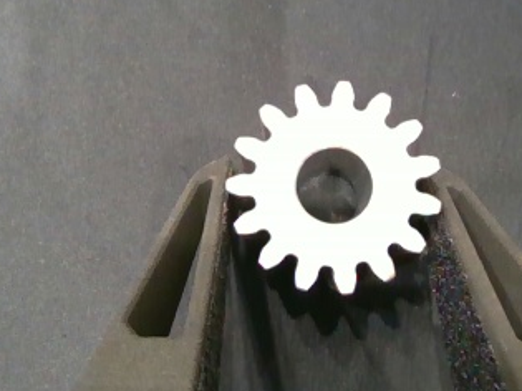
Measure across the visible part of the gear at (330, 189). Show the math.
Real size ≈ 3.8 cm
Edges: (240, 235), (406, 152)
Apparent size = √((406 - 240)² + (235 - 152)²) = 186 px
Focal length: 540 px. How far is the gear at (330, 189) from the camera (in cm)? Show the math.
Depth = focal length × real size / apparent size = 540 × 3.8 / 186 = 11.0 cm
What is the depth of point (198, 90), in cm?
13.7
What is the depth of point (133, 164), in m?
0.13
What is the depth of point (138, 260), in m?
0.13
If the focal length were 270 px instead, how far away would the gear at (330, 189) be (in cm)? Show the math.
Depth = focal length × real size / apparent size = 270 × 3.8 / 186 = 5.5 cm
